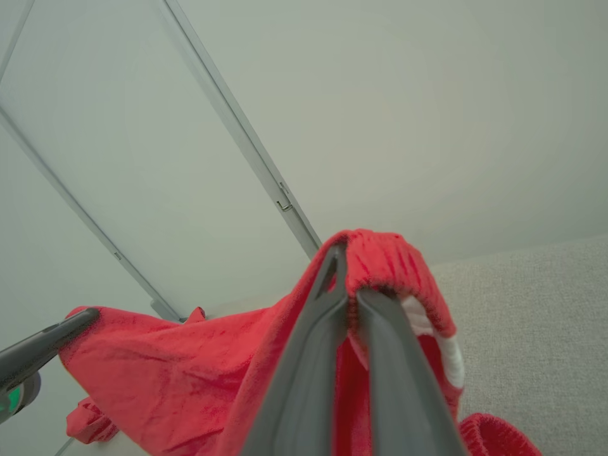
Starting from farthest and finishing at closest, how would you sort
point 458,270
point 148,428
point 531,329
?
1. point 458,270
2. point 531,329
3. point 148,428

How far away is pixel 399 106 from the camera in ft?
1.85

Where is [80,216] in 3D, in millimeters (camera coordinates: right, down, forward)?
(-874, -46, 1322)

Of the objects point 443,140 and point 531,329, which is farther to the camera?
point 443,140

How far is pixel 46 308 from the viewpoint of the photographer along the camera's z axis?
124.5cm

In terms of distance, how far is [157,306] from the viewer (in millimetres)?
1454

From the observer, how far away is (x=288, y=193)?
2.667ft

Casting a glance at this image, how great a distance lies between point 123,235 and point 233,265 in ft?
1.68

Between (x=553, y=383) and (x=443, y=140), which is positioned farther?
(x=443, y=140)

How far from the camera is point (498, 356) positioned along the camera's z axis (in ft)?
0.83

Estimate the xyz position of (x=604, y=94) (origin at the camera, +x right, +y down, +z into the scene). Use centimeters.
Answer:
(44.2, -19.8, 40.2)

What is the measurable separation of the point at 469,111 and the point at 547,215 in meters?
0.24

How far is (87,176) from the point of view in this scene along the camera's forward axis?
3.837ft

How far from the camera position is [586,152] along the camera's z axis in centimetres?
45.1

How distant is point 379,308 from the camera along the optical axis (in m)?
0.07

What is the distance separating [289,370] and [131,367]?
8.14 inches

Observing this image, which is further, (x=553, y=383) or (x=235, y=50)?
(x=235, y=50)

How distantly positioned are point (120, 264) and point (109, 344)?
1340 millimetres

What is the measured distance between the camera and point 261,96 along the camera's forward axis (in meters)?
0.70

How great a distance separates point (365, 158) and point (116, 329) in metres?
0.54

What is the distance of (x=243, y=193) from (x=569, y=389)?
2.590 ft

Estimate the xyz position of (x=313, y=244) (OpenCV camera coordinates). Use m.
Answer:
(0.029, 0.045, 0.867)

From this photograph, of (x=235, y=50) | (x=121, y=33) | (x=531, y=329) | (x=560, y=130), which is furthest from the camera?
(x=121, y=33)
